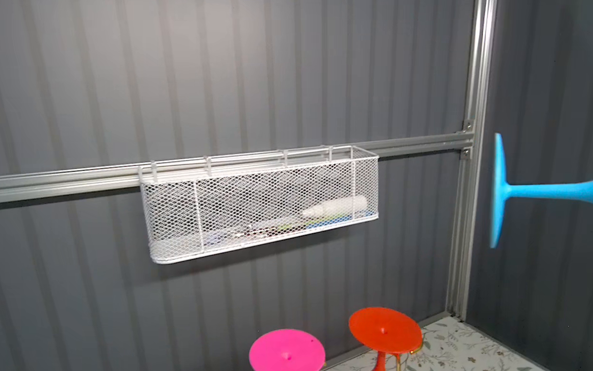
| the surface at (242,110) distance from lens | 0.575 metres |
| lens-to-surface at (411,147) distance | 0.756 metres |
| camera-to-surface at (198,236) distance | 0.439 metres |
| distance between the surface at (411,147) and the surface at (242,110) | 0.403 metres |
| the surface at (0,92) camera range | 0.421 metres |
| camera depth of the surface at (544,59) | 0.709 metres |
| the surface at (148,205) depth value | 0.415 metres |
